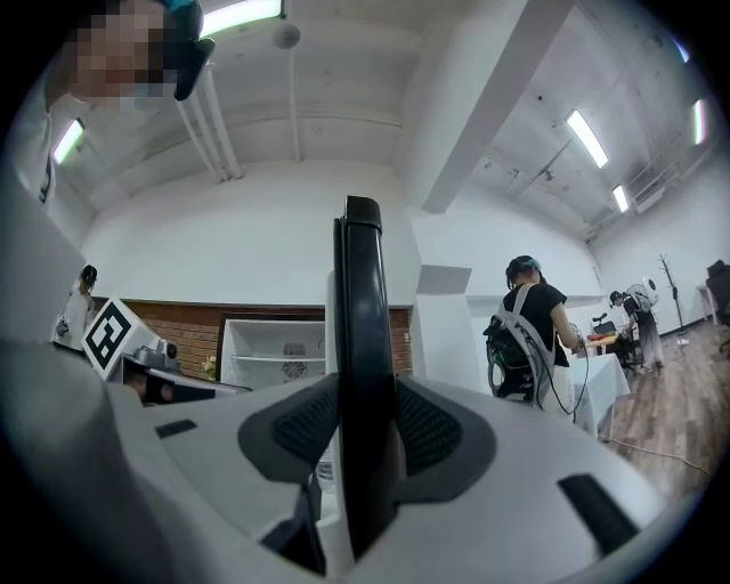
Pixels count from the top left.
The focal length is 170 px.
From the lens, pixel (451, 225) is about 1.256 m away.
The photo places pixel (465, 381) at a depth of 0.972 m.
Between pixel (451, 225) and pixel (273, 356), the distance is 1.460 m.
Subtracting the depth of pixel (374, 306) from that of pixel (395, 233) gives 1.291 m.
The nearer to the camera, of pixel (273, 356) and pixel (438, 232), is pixel (273, 356).
